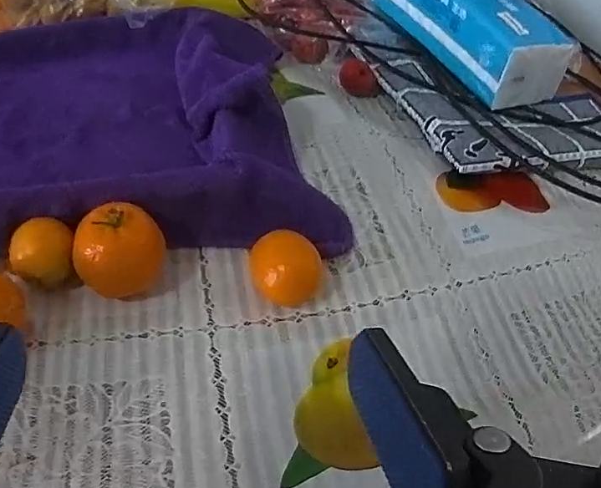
<question>Does the camera see point (259, 104) from a shorter distance than point (3, 292)? (Y/N)</question>
<answer>N.</answer>
<question>How far is the blue tissue pack at pixel (473, 27) from me, looking through this camera?</question>
<answer>0.324 meters.</answer>
<question>the depth at the purple towel at pixel (26, 123)?</question>
<answer>0.304 meters.</answer>
<question>Tell me the distance from the viewpoint to point (324, 42).</question>
<answer>0.376 meters.</answer>
